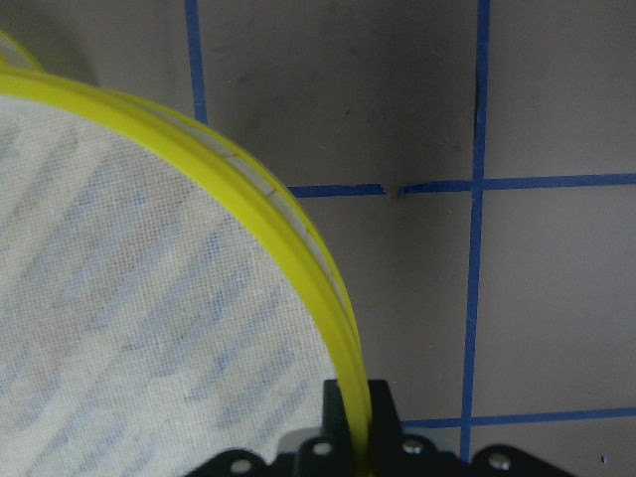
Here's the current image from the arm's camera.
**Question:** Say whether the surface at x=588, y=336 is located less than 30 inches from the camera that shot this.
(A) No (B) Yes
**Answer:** (B) Yes

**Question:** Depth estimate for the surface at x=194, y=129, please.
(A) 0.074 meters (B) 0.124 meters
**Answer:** (B) 0.124 meters

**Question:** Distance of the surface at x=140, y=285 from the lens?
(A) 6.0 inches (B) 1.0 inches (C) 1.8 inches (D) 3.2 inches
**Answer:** (A) 6.0 inches

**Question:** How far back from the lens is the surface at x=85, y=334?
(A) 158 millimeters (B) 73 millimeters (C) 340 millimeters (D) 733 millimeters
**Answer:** (A) 158 millimeters

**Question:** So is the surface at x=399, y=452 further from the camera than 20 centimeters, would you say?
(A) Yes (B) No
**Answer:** (B) No

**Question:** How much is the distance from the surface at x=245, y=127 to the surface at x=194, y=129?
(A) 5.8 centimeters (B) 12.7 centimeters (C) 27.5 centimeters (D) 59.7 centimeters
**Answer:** (C) 27.5 centimeters

